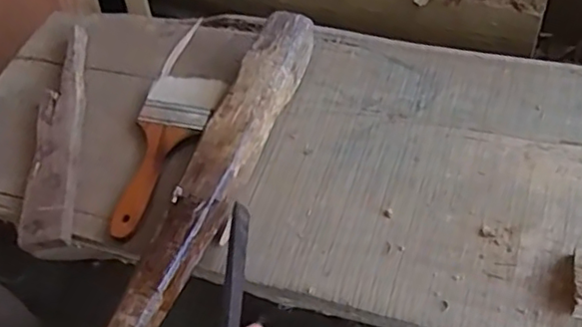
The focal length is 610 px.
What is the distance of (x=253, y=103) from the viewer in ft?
1.829

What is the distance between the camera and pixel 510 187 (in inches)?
20.73

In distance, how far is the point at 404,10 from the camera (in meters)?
0.811

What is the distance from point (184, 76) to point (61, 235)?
0.684 feet

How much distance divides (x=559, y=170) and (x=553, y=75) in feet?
0.373

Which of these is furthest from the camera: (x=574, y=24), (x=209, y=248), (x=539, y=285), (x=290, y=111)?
(x=574, y=24)

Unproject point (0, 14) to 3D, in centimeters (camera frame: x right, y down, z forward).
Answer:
(-39.6, -20.3, 88.0)

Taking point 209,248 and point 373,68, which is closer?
point 209,248

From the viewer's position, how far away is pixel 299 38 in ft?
1.939

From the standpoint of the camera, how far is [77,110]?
62.1 cm

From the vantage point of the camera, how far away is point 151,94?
24.68 inches

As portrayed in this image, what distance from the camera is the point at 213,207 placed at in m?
0.522

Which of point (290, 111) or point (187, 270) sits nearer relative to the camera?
point (187, 270)

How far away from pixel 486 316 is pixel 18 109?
0.505 m

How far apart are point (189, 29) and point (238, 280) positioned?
1.080 ft

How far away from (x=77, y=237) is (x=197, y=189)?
0.437 ft

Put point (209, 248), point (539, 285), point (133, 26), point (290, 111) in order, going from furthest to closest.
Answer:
point (133, 26), point (290, 111), point (209, 248), point (539, 285)

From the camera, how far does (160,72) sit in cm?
65.3

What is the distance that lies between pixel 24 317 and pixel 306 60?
0.453 m

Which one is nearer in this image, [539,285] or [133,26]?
[539,285]

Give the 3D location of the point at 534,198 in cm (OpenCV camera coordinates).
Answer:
(21.5, 3.1, 51.8)

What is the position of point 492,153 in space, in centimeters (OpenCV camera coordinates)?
(18.7, -1.0, 55.0)

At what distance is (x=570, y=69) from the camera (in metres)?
0.592
